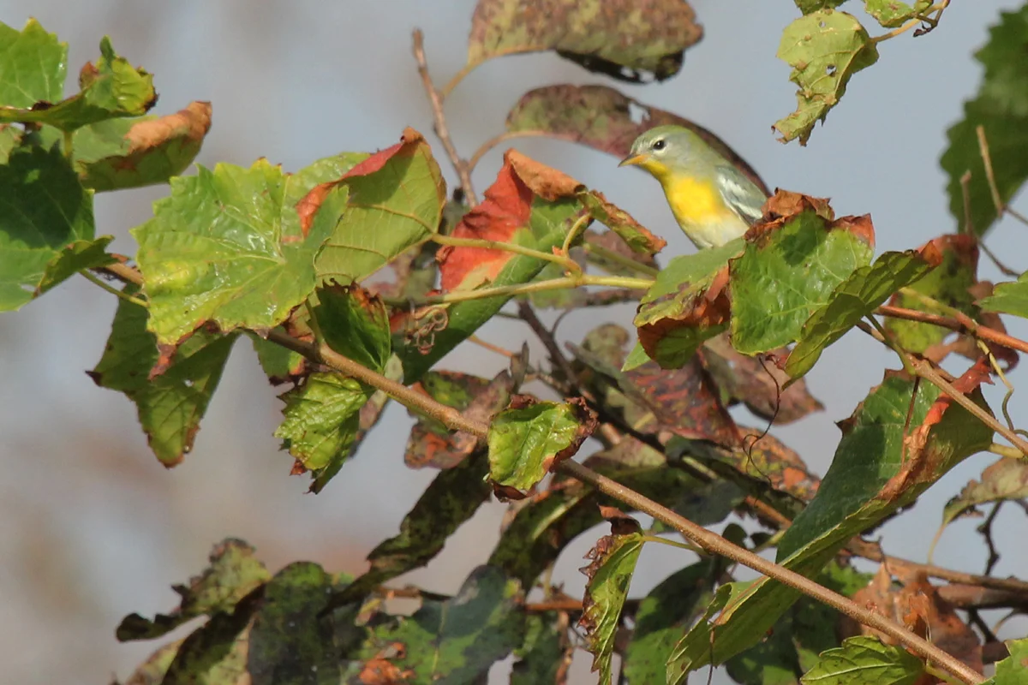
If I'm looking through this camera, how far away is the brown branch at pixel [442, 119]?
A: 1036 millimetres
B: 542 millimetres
B: 542 millimetres
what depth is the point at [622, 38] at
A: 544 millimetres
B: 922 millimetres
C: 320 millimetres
A: 544 millimetres
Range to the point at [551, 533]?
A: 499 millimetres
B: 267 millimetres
A: 499 millimetres
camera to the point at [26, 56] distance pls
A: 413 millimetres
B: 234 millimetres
A: 413 millimetres
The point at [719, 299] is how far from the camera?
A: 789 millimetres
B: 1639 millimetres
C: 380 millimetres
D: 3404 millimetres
C: 380 millimetres
